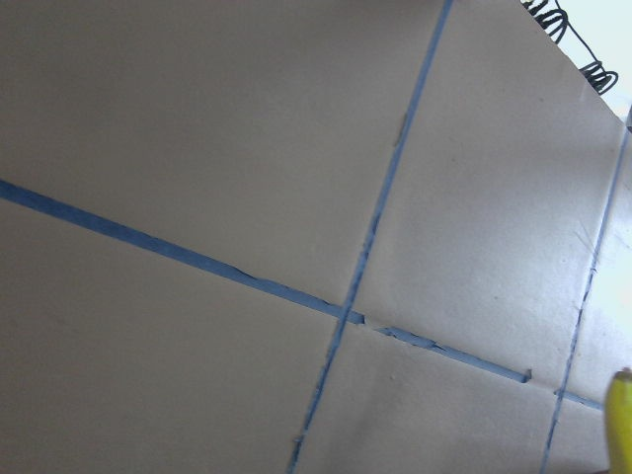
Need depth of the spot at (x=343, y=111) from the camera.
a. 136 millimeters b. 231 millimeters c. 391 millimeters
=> c
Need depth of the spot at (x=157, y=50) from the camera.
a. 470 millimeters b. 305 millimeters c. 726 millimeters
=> b
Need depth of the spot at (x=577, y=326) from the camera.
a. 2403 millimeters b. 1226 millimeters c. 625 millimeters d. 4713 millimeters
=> c
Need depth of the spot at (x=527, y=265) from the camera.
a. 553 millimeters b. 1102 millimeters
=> a
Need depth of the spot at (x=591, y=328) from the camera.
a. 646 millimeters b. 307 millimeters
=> a
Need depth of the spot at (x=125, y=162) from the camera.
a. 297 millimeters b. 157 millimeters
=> a
